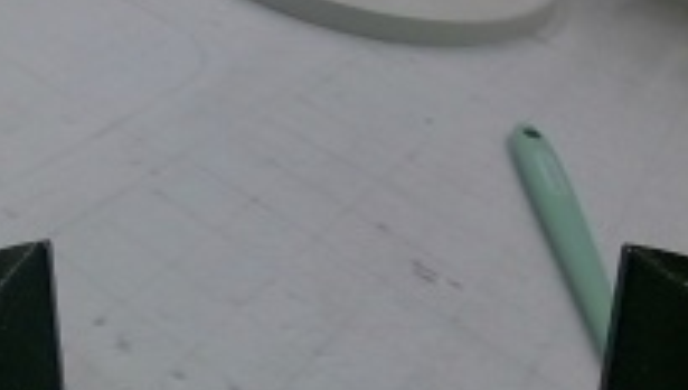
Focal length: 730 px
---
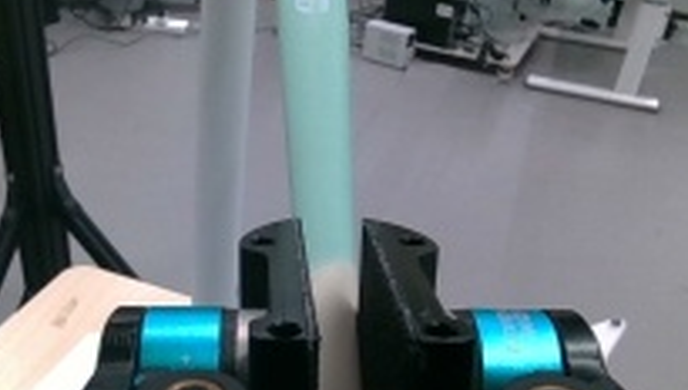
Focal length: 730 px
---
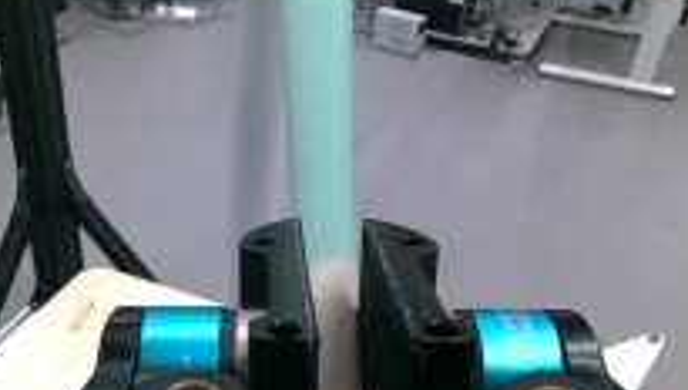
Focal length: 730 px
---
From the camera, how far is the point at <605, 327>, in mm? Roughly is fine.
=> 1641 millimeters
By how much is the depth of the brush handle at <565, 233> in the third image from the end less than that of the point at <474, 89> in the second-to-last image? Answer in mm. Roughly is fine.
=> 2703 millimeters
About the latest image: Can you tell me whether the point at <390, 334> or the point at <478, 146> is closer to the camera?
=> The point at <390, 334>
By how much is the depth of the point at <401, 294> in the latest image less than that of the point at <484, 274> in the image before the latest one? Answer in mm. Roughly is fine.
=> 1728 millimeters
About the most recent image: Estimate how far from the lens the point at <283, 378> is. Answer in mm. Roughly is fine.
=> 78 millimeters
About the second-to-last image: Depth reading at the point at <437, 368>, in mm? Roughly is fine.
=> 78 millimeters
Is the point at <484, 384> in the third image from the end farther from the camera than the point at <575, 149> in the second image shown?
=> No
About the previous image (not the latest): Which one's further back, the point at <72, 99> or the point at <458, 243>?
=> The point at <72, 99>
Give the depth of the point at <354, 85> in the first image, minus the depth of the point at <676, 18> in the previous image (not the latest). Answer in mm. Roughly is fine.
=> -3622 millimeters
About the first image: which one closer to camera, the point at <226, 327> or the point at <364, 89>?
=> The point at <226, 327>
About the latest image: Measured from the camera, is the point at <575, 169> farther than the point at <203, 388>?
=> Yes
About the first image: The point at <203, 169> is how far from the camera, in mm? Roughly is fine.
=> 231 millimeters
